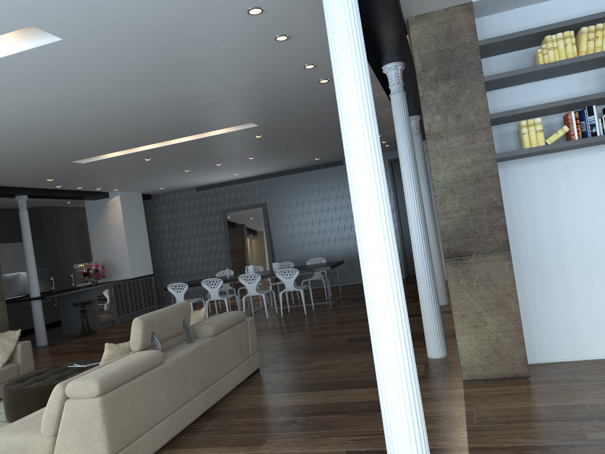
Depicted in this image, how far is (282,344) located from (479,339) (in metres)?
3.14

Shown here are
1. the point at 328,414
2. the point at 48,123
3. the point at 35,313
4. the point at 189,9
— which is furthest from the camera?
the point at 35,313

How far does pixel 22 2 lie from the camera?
3126mm

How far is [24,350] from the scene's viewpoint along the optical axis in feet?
20.7

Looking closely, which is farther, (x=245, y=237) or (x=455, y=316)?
(x=245, y=237)

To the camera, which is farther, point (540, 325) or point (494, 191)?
point (540, 325)

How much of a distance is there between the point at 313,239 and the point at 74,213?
650 cm

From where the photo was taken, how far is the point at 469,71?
4.15m

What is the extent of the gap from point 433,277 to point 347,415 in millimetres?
1779

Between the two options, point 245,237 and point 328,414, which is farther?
point 245,237

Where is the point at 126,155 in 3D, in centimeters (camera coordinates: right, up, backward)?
(-276, 111, -820)

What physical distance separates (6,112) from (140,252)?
788 cm

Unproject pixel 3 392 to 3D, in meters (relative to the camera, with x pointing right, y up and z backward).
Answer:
(-2.85, -1.58, -4.98)

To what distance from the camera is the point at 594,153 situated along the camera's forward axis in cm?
429

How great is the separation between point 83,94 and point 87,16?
1.70m

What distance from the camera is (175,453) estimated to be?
12.0ft

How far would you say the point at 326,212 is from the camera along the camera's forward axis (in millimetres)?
12802

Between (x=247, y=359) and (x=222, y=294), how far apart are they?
333 inches

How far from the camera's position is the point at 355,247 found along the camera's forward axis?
12627mm

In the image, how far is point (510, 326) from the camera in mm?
4125

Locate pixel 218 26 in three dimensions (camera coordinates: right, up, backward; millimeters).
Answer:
(-619, 1486, -3882)

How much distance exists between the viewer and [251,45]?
14.3 feet

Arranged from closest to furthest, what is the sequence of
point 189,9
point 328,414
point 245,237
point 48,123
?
1. point 189,9
2. point 328,414
3. point 48,123
4. point 245,237
